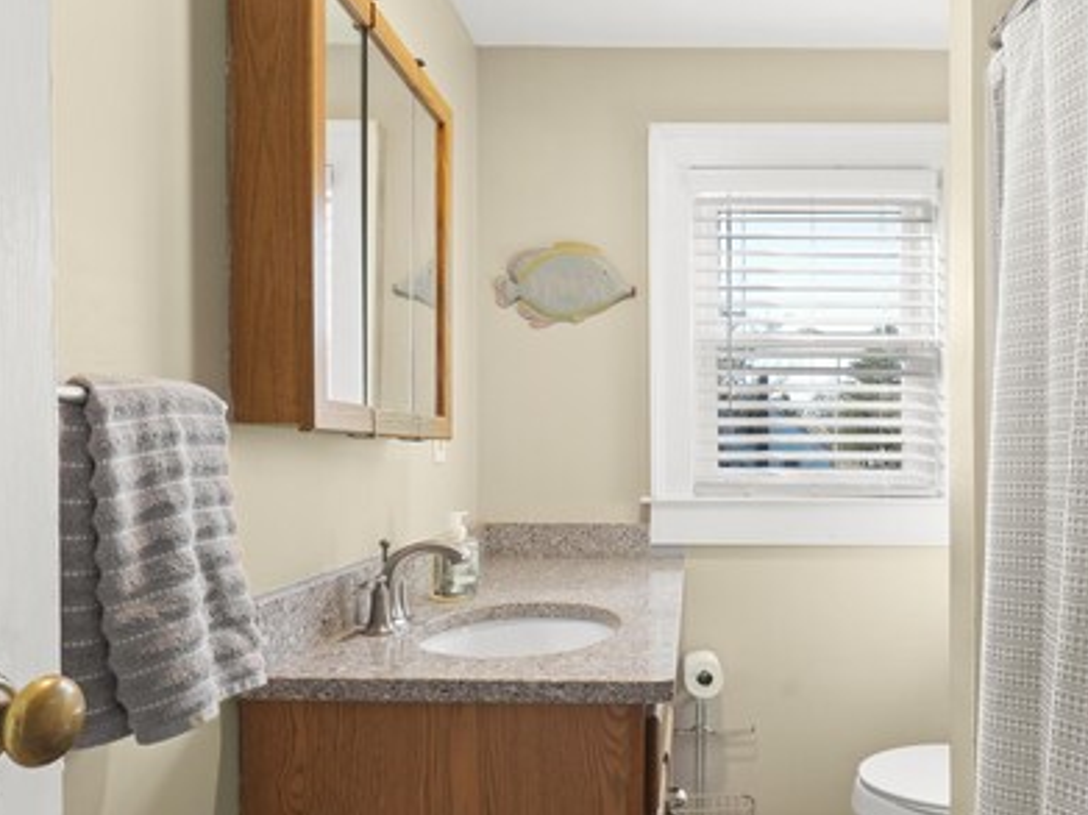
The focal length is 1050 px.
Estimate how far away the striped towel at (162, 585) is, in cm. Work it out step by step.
Edges: (157, 377), (162, 742)
Actual size ≈ 32.1 cm
Apparent size = √((162 − 157)² + (742 − 377)²) = 365 px
Depth = focal length × actual size / apparent size = 1050 × 32.1 / 365 = 92.3 cm
